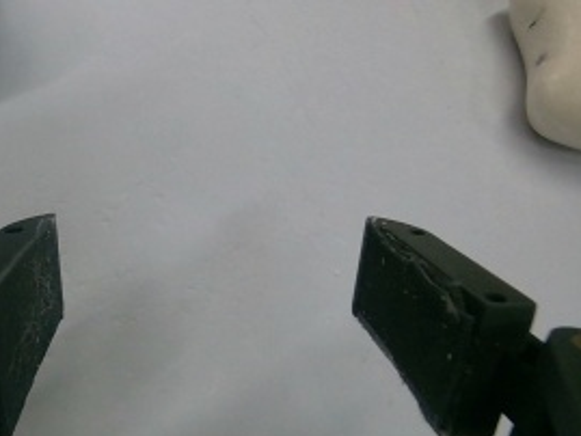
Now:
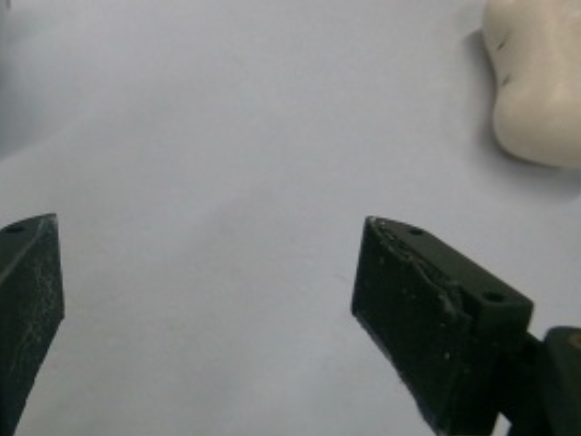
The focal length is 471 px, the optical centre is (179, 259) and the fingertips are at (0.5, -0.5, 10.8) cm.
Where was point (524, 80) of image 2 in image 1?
[563, 57]
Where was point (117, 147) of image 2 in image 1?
[123, 104]
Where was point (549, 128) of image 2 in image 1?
out of view
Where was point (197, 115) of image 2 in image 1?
[212, 75]
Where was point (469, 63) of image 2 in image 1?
[495, 44]
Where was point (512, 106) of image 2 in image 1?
[552, 85]
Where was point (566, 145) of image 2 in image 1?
out of view
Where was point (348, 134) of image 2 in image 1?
[374, 108]
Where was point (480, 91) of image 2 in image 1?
[509, 73]
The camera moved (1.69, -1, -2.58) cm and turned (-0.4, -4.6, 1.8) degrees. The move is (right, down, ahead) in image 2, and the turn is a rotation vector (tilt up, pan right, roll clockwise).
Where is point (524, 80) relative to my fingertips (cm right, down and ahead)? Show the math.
In image 1: (563, 57)
Lens distortion: small
Without the rotation = (563, 57) rotated by (0.4, 4.6, -1.8) degrees = (625, 25)
Parallax in x = 625 − 524 = 101 px
Pixels from centre = 625 − 179 = 446 px
Depth = (focal length × move right − pixels from centre × move ahead) / parallax = (471 × 1.69 − 446 × (-2.58)) / 101 = (795.99 − (-1150.68)) / 101 = 1946.67 / 101 = 19.3 cm
Right of the camera ≈ 14.3 cm
Down from the camera ≈ -7.4 cm
Offset = (right, down, depth) − fingertips = (14.3, -7.4, 19.3) − (0.5, -0.5, 10.8) = (13.8, -6.9, 8.5) cm
If I closed now, would that point be between the fingertips? no
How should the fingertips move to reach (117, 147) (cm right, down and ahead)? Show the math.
In image 1: (123, 104)
Lens distortion: small
Without the rotation = (123, 104) rotated by (0.4, 4.6, -1.8) degrees = (156, 103)
Parallax in y = 103 − 147 = -44 px
Pixels from centre = 103 − 259 = -156 px
Depth = (focal length × move down − pixels from centre × move ahead) / parallax = (471 × (-1) − (-156) × (-2.58)) / (-44) = (-471 − 402.48) / (-44) = -873.48 / (-44) = 19.9 cm
Right of the camera = (x − centre x) × depth / focal length = (117 − 179) × 19.9 / 471 = -2.6 cm
Down from the camera = (y − centre y) × depth / focal length = (147 − 259) × 19.9 / 471 = -4.7 cm
Offset = (right, down, depth) − fingertips = (-2.6, -4.7, 19.9) − (0.5, -0.5, 10.8) = (-3.1, -4.2, 9.1) cm
If I closed now, would that point be between the fingertips? no
